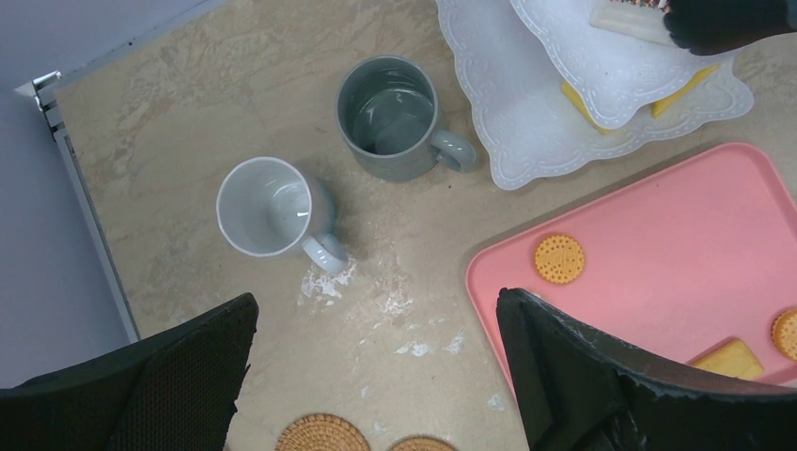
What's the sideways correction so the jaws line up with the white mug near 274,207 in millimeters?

left 131

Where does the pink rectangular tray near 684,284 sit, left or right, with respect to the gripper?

right

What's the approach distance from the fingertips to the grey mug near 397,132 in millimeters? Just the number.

277

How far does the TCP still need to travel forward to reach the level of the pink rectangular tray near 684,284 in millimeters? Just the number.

138

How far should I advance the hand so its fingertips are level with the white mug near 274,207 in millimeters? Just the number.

227

